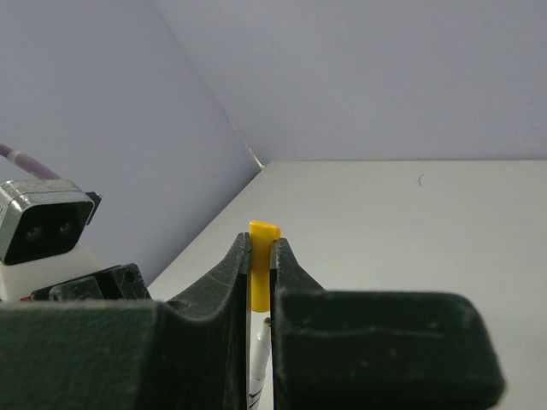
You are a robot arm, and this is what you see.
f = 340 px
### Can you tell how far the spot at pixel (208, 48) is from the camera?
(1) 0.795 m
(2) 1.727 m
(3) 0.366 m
(1) 0.795 m

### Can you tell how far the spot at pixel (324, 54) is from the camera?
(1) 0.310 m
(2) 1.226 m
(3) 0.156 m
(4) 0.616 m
(4) 0.616 m

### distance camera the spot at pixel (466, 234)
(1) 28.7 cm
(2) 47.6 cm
(2) 47.6 cm

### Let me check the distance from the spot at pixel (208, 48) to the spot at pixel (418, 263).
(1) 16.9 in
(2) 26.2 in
(2) 26.2 in

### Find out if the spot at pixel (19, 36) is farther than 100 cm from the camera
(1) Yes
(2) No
(2) No

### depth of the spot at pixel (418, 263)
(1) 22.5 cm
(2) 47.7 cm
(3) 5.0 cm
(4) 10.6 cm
(2) 47.7 cm

